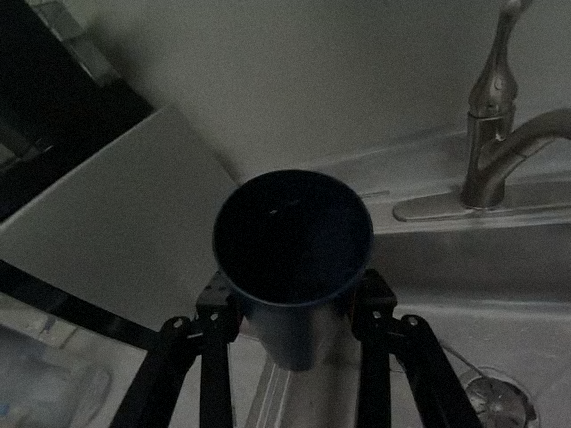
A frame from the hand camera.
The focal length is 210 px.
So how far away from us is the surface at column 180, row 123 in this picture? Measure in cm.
41.5 cm

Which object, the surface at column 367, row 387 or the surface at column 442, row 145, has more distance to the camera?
the surface at column 442, row 145

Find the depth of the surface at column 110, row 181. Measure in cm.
30.8 cm

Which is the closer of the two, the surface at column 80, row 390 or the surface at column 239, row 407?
the surface at column 239, row 407

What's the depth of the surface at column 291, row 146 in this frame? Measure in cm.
49.0 cm

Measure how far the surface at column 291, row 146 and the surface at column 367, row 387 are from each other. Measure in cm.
47.2 cm

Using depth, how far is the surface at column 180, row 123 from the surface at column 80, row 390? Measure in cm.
57.1 cm

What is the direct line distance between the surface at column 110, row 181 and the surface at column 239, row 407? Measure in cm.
37.2 cm

